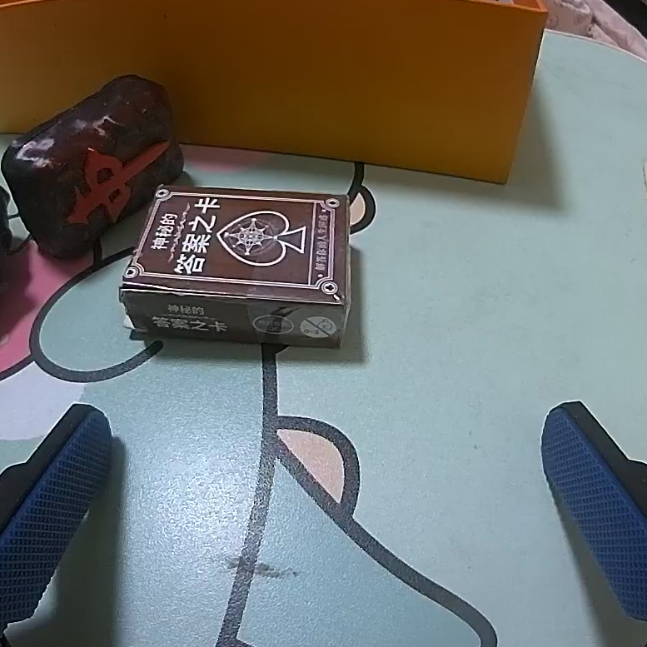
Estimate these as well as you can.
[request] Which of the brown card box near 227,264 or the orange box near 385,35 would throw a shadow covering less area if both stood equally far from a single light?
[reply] The brown card box.
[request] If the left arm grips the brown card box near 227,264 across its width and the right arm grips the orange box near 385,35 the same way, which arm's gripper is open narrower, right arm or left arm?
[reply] Left arm.
